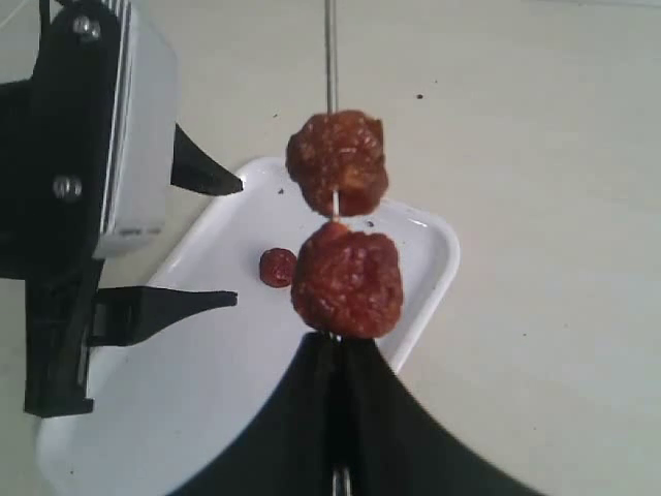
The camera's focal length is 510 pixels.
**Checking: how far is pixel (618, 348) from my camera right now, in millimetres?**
about 249 mm

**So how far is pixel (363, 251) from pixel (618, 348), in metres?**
about 0.199 m

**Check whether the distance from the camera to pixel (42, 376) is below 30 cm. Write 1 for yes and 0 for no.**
1

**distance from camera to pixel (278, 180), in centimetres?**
about 38.6 cm

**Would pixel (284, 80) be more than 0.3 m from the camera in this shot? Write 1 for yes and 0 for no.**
1

